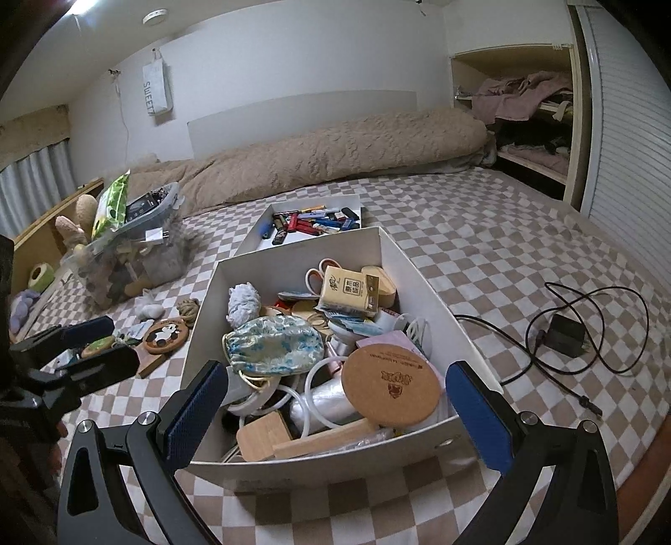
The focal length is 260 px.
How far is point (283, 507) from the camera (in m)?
0.19
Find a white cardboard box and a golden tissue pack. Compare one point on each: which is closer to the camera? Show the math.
White cardboard box: at (276, 269), depth ≈ 39.8 cm
Golden tissue pack: at (346, 290), depth ≈ 32.8 cm
Depths: 32.8 < 39.8
Answer: golden tissue pack
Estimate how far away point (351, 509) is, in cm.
18.2
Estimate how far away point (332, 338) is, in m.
0.30
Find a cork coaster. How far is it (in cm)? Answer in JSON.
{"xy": [390, 385], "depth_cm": 21.8}
